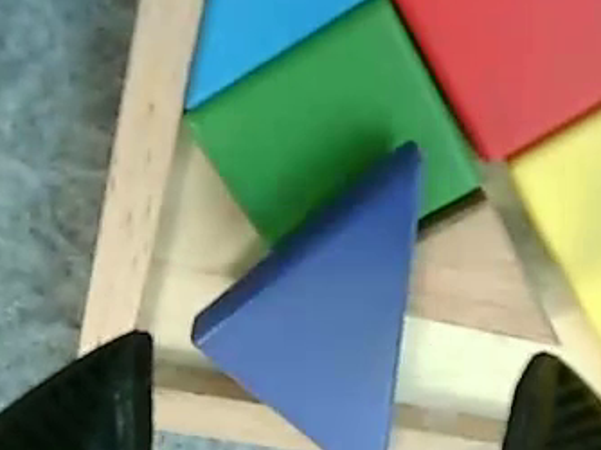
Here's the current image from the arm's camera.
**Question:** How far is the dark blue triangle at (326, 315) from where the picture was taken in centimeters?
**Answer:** 12.4

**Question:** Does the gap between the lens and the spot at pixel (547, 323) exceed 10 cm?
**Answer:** yes

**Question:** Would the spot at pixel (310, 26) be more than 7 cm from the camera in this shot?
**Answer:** yes

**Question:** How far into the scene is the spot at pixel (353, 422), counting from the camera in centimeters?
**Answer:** 13.3

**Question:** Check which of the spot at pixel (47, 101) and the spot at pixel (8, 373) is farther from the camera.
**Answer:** spot at pixel (8, 373)

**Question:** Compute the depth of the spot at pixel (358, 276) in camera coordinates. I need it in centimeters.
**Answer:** 12.2

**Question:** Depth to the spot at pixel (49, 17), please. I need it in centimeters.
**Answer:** 12.3

